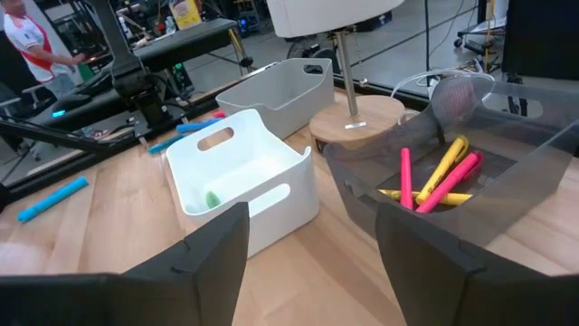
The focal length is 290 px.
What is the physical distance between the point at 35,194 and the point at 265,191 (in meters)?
0.647

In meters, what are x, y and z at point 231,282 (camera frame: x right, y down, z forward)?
(-0.015, 0.033, 0.081)

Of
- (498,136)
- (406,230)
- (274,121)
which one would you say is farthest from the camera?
(274,121)

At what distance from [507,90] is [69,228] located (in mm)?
628

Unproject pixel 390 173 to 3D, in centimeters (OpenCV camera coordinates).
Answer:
(12.8, 1.1, 36.0)

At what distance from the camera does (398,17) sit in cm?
465.2

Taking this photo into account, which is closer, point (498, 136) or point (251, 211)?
point (251, 211)

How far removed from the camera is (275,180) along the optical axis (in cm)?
27.7

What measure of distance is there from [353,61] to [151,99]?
10.700 ft

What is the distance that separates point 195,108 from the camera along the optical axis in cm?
75.3

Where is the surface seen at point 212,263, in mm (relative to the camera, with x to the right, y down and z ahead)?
(-17, 22, 65)

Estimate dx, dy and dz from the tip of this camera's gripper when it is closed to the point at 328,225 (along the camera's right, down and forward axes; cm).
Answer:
(3.5, 4.8, 20.7)

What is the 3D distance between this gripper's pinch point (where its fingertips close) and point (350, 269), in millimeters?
181

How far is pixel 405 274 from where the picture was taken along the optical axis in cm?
8.4

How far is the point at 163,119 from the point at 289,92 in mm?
324

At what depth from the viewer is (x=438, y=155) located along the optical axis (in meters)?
0.355

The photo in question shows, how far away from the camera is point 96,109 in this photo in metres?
0.963

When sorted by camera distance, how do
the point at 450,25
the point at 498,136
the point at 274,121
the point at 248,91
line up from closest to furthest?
the point at 498,136 → the point at 274,121 → the point at 248,91 → the point at 450,25

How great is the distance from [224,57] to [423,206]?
196.43 inches

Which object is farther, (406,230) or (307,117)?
(307,117)

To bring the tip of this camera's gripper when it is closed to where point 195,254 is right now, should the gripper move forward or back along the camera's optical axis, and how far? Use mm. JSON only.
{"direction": "back", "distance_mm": 44}

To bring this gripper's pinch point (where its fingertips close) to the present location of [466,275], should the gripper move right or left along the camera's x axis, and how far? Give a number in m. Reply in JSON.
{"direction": "right", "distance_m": 0.027}

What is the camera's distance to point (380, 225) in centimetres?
10.1

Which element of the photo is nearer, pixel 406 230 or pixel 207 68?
pixel 406 230

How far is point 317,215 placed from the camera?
0.336 m

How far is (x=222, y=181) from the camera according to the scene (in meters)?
0.444

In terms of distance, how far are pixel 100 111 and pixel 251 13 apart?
559.0 centimetres
